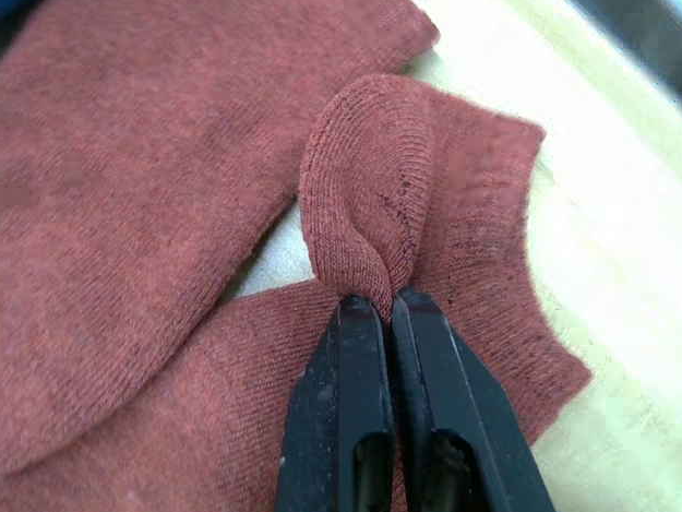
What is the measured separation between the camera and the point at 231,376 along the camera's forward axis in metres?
0.091

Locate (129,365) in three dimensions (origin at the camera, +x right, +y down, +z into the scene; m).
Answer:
(-0.044, 0.023, 0.088)

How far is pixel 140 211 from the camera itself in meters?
0.097

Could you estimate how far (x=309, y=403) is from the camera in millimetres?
66

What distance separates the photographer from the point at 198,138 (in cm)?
10.2

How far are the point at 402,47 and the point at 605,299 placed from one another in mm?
84

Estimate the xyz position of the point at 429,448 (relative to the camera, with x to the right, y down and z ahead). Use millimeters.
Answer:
(12, 27, 59)

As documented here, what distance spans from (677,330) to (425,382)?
8.9 cm

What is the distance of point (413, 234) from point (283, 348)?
3.9 cm

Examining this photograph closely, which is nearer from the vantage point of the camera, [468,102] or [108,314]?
[108,314]

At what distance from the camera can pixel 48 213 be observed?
97 millimetres

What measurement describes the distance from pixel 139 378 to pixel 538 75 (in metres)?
0.127

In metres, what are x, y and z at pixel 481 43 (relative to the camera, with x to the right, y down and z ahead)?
(0.039, -0.059, 0.117)

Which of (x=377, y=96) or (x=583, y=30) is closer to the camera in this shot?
(x=377, y=96)

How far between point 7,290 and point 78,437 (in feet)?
0.113

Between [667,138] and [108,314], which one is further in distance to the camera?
[667,138]

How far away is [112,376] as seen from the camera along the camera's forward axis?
0.285 feet

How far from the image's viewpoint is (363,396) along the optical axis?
0.063 metres

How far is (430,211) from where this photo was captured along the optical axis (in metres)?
0.104

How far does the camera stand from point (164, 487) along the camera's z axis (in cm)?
8.6

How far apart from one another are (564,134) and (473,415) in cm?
9.0
